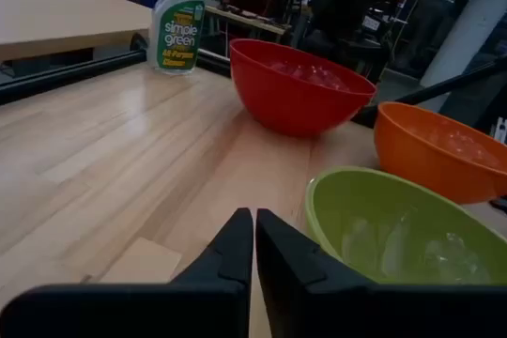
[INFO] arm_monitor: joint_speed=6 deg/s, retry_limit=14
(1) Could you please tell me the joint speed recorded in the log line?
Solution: The recorded joint speed is 6 deg/s.
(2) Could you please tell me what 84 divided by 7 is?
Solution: 84 divided by 7 is 12.
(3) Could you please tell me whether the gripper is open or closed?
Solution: It looks closed.
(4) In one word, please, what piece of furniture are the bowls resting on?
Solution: Table
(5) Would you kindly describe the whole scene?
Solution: Three bowls, one red, one orange and one green, sit on a light wooden tabletop. A Simple Green bottle stands further back, and the dark fingers of a gripper are visible at the bottom of the view. The background is dim and cluttered.
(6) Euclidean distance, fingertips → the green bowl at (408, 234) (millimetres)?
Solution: 247
